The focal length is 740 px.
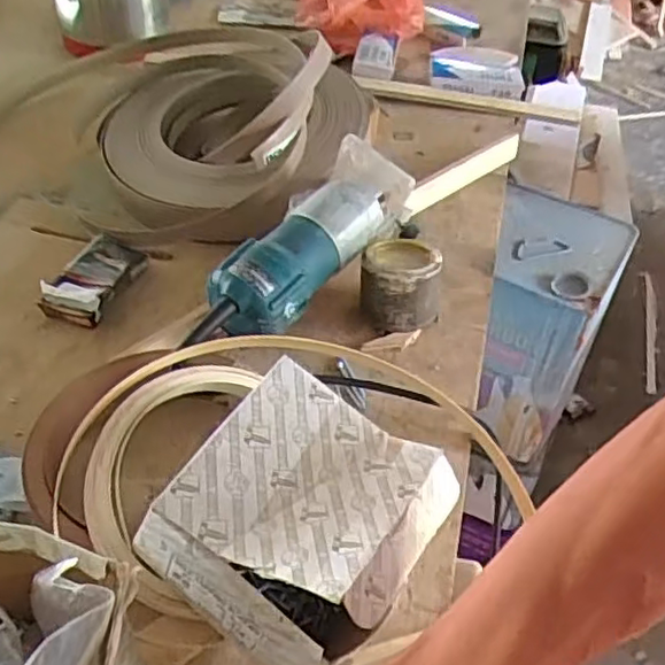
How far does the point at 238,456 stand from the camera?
0.408 m

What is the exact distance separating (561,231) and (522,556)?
82.6 cm

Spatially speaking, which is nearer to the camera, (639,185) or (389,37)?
(389,37)

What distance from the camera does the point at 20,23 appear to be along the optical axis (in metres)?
1.081

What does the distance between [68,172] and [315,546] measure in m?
0.609

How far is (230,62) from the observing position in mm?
861

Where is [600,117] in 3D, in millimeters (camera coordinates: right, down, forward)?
(825, -662, 2295)

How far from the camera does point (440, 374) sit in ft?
2.137

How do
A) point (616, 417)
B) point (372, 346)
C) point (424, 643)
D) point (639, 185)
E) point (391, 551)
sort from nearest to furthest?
point (424, 643)
point (391, 551)
point (372, 346)
point (616, 417)
point (639, 185)

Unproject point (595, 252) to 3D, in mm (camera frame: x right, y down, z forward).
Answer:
(367, -112, 1037)

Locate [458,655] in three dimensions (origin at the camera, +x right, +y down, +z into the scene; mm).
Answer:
(55, 139, 319)

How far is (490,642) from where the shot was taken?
0.317 m

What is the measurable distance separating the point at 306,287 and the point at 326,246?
0.046 meters

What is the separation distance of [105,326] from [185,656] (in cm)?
31.6

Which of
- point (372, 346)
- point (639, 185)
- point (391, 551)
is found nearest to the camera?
point (391, 551)

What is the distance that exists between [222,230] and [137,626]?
40.3 centimetres

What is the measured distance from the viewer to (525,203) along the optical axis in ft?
3.656

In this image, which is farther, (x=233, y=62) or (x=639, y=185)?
(x=639, y=185)

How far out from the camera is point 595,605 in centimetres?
31.2

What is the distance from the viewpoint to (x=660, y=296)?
1.942 meters

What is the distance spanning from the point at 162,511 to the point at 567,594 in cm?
20.0

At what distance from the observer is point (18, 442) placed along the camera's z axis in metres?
0.576

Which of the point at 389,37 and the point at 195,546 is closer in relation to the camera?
the point at 195,546
